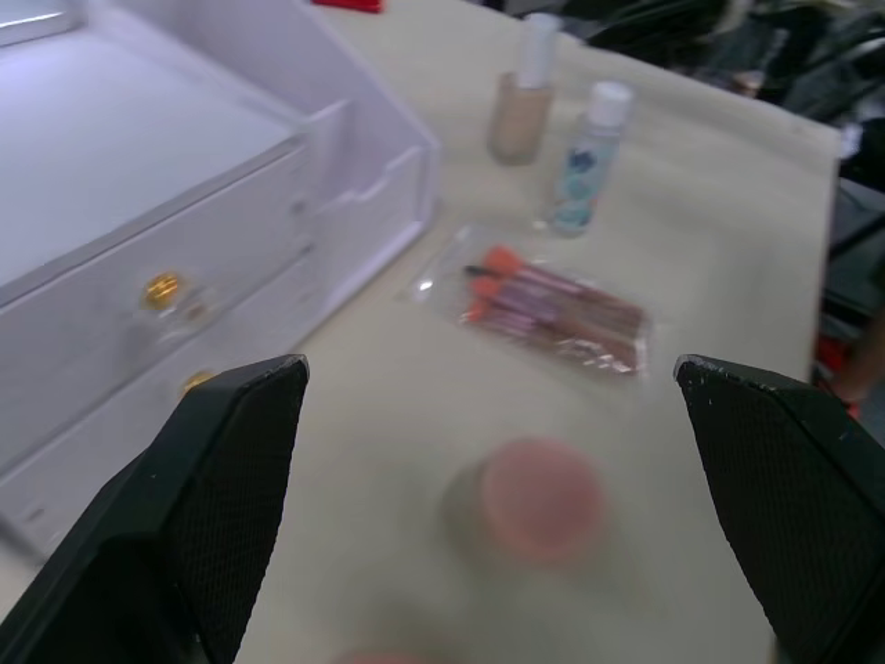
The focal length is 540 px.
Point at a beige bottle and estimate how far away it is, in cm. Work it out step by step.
Location: (520, 114)
Edges: (499, 83), (552, 94)
Apparent span = √((552 - 499)² + (94 - 83)²) = 54 px
Physical span ≈ 4.2 cm
Depth = focal length · physical span / apparent span = 540 · 4.2 / 54 = 42.0 cm
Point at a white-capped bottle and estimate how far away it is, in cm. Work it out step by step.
Location: (578, 186)
Edges: (562, 232), (618, 83)
Apparent span = √((618 - 562)² + (232 - 83)²) = 159 px
Physical span ≈ 10.3 cm
Depth = focal length · physical span / apparent span = 540 · 10.3 / 159 = 35.0 cm
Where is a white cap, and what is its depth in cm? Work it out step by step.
Location: (542, 26)
Edges: (520, 49), (554, 54)
Apparent span = √((554 - 520)² + (54 - 49)²) = 34 px
Physical span ≈ 2.6 cm
Depth = focal length · physical span / apparent span = 540 · 2.6 / 34 = 41.3 cm
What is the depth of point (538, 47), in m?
0.384
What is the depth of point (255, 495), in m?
0.075
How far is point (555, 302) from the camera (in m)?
0.341
